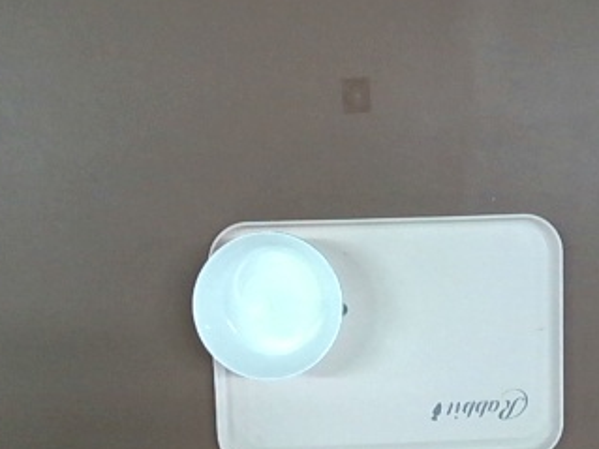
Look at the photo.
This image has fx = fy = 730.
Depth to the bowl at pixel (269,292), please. 61.7 centimetres.
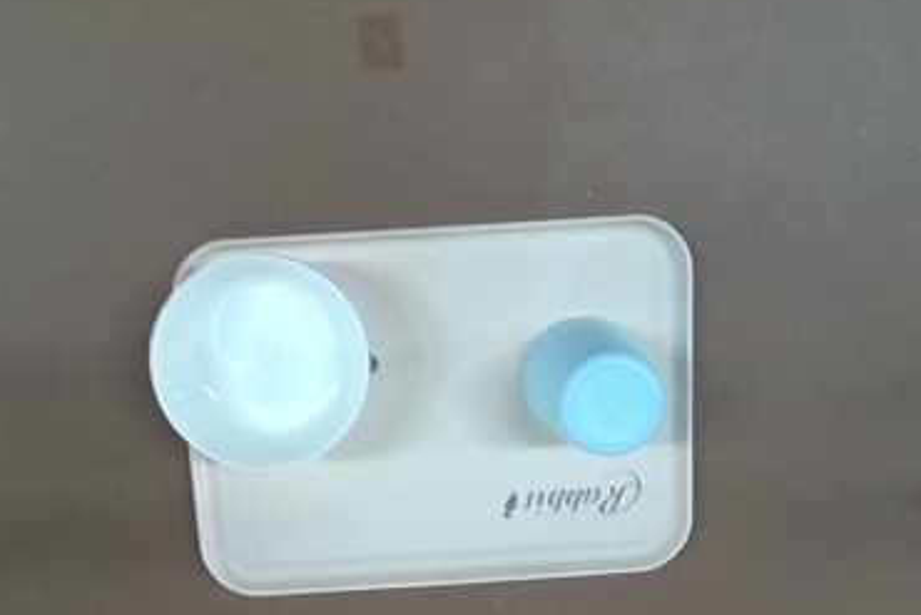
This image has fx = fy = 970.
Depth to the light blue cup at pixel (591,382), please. 50.2 centimetres.
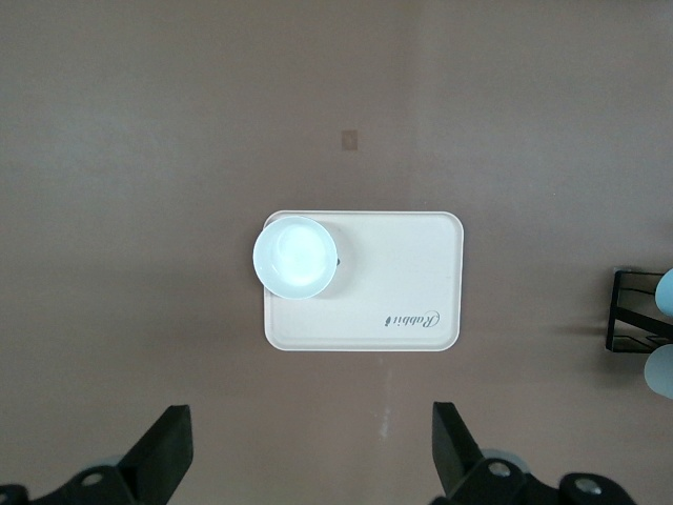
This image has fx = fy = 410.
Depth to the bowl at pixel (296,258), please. 61.5 centimetres.
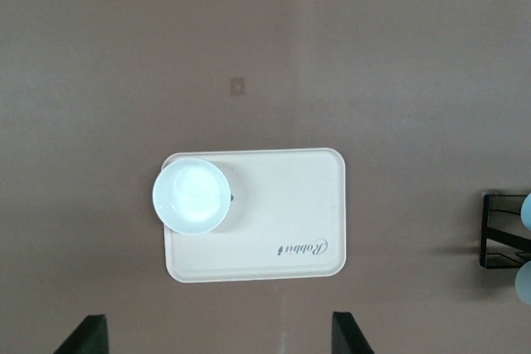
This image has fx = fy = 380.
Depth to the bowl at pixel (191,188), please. 61.7 centimetres.
